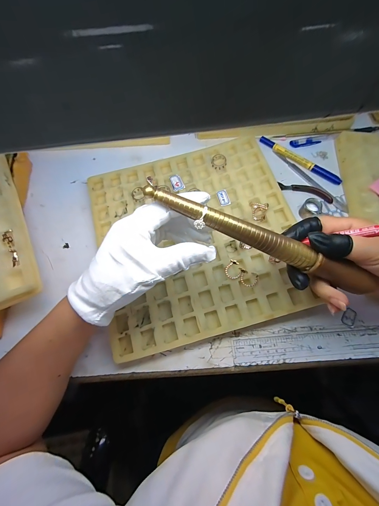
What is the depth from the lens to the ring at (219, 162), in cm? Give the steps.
Edges: (218, 153), (218, 170)
Real size across the view ≈ 2.4 cm
Size in the image = 170 - 153 = 17 px
Focal length ≈ 220 px
Distance from the camera = focal length · real size / size in the image = 220 · 2.4 / 17 = 31.1 cm
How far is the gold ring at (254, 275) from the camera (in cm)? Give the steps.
Edges: (239, 276), (257, 282)
Real size across the view ≈ 2.3 cm
Size in the image = √((257 - 239)² + (282 - 276)²) = 19 px
Distance from the camera = focal length · real size / size in the image = 220 · 2.3 / 19 = 26.6 cm
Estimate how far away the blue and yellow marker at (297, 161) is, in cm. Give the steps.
Edges: (259, 139), (341, 183)
Real size across the view ≈ 14.9 cm
Size in the image = √((341 - 259)² + (183 - 139)²) = 93 px
Distance from the camera = focal length · real size / size in the image = 220 · 14.9 / 93 = 35.2 cm
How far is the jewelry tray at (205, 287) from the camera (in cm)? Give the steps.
Edges: (112, 357), (317, 300)
Real size across the view ≈ 28.3 cm
Size in the image = √((317 - 112)² + (357 - 300)²) = 213 px
Distance from the camera = focal length · real size / size in the image = 220 · 28.3 / 213 = 29.2 cm
